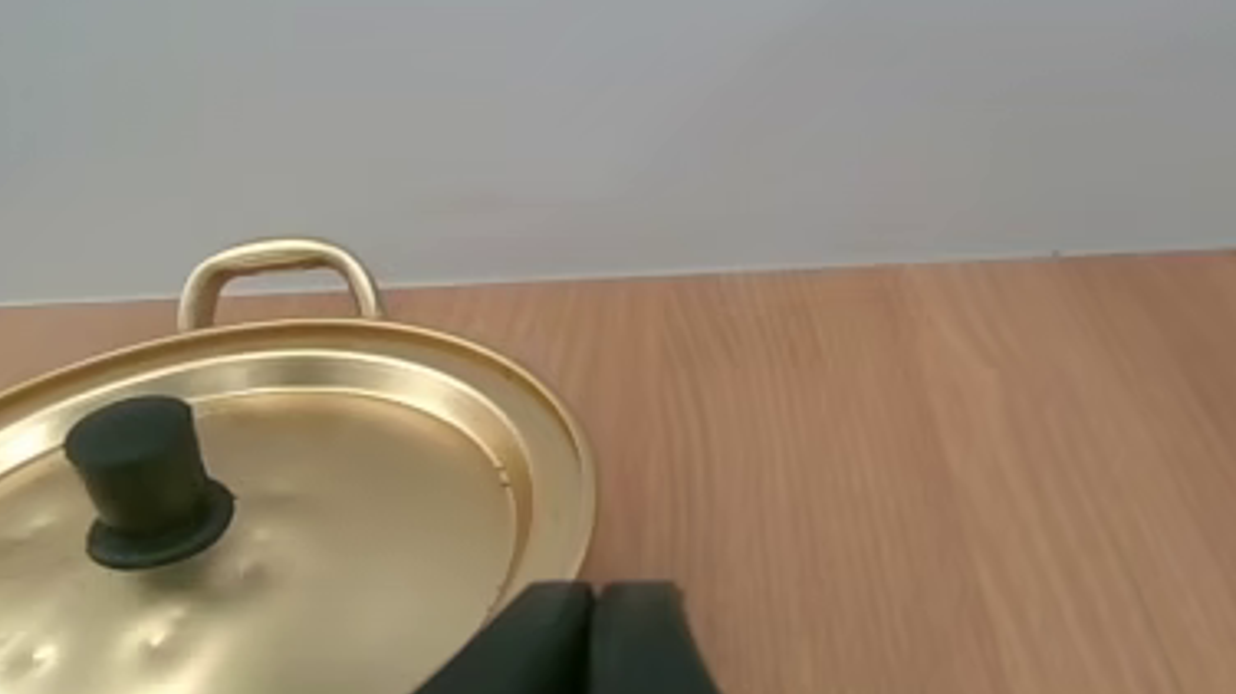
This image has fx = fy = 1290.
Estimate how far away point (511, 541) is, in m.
0.258
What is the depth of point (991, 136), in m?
0.477
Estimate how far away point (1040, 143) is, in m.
0.479
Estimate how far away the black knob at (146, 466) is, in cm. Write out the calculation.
True size ≈ 3.2 cm
Edge pixels: (130, 397), (168, 561)
Apparent size = √((168 − 130)² + (561 − 397)²) = 168 px
Distance from the camera = focal length × true size / apparent size = 1290 × 3.2 / 168 = 24.6 cm
